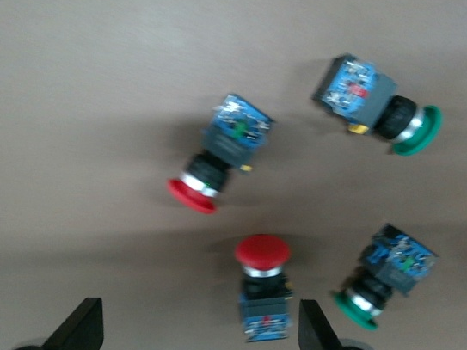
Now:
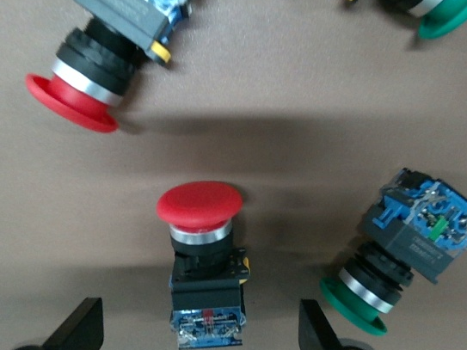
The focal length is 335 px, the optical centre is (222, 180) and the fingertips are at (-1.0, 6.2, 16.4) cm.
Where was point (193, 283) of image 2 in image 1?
[258, 300]
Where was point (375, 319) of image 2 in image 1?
[369, 320]
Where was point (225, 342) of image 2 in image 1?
[277, 336]
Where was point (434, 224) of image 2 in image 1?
[404, 261]
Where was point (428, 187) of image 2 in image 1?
[401, 239]
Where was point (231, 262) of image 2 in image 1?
[281, 286]
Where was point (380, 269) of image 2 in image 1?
[372, 289]
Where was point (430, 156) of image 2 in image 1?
[403, 214]
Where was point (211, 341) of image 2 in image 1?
[268, 336]
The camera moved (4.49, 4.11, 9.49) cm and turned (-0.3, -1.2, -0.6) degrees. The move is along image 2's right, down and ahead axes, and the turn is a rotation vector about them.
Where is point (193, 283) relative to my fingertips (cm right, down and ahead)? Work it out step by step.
Match in image 1: (258, 300)
Lens distortion: small
Corrected for the turn = (258, 300) rotated by (0.3, 1.2, 0.6) degrees = (264, 299)
Parallax in x = 264 − 193 = 71 px
Pixels from centre = 264 − 222 = 42 px
Depth = (focal length × move right − pixels from centre × move ahead) ÷ parallax = (335 × 4.49 − 42 × 9.49) ÷ 71 = (1504.15 − 398.58) ÷ 71 = 1105.57 ÷ 71 = 15.6 cm
Right of the camera = (x − centre x) × depth ÷ focal length = (193 − 222) × 15.6 ÷ 335 = -1.4 cm
Down from the camera = (y − centre y) × depth ÷ focal length = (283 − 180) × 15.6 ÷ 335 = 4.8 cm
Offset = (right, down, depth) − fingertips = (-1.4, 4.8, 15.6) − (-1.0, 6.2, 16.4) = (-0.4, -1.4, -0.8) cm
Between the fingers? maybe
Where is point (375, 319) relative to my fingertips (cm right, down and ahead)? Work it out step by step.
Match in image 1: (369, 320)
Lens distortion: small
Corrected for the turn = (369, 320) rotated by (0.3, 1.2, 0.6) degrees = (376, 321)
Parallax in y = 321 − 319 = 2 px, too small to triangulate
Depth ≈ 16.9 cm
Right of the camera = (x − centre x) × depth ÷ focal length = (375 − 222) × 16.9 ÷ 335 = 7.7 cm
Down from the camera = (y − centre y) × depth ÷ focal length = (319 − 180) × 16.9 ÷ 335 = 7.0 cm
Offset = (right, down, depth) − fingertips = (7.7, 7.0, 16.9) − (-1.0, 6.2, 16.4) = (8.7, 0.8, 0.5) cm
Between the fingers? no
